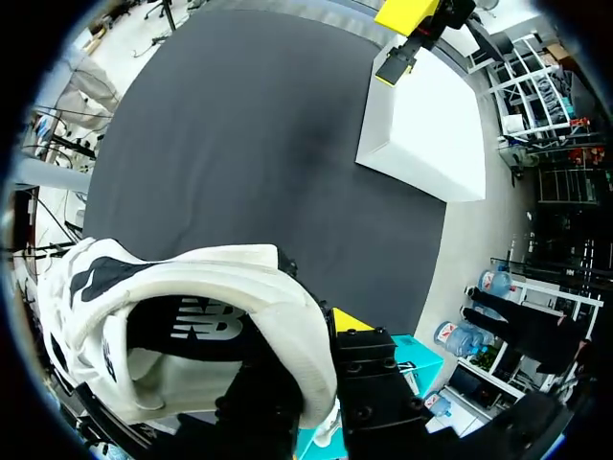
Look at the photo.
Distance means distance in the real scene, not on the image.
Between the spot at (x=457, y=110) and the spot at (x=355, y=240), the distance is 41.1 cm.
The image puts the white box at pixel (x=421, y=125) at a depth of 29.6 cm.
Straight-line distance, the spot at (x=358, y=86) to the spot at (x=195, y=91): 40.0 cm.
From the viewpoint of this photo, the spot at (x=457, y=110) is 33.0 cm away.
